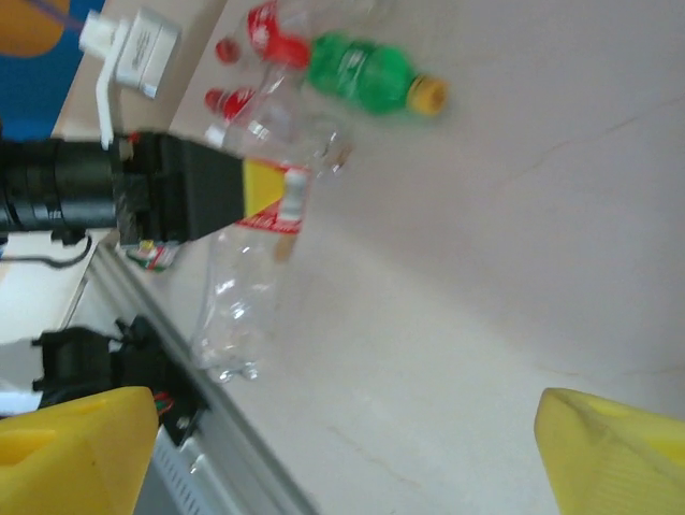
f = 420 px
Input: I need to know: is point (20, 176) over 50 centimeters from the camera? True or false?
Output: false
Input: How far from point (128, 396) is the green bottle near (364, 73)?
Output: approximately 34.1 centimeters
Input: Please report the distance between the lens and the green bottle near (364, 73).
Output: approximately 36.3 centimeters
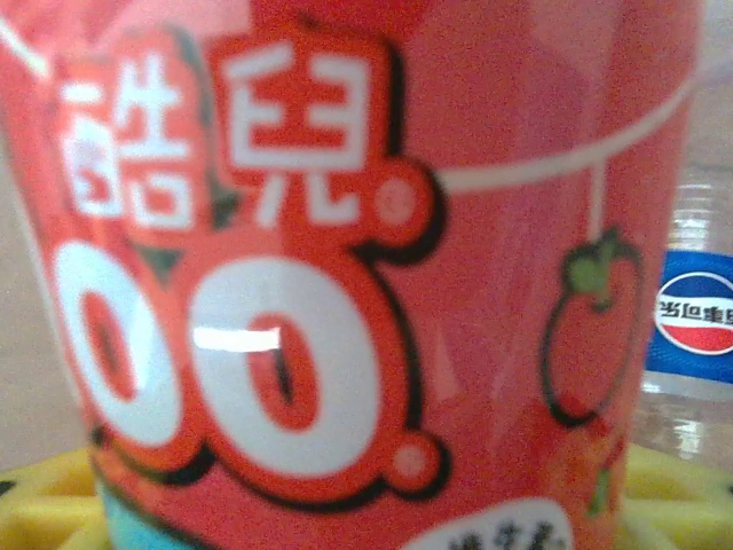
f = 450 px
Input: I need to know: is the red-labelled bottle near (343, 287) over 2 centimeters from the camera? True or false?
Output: true
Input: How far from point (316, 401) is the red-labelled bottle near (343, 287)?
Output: approximately 1.2 centimeters
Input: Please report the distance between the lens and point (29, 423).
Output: approximately 37.2 centimeters
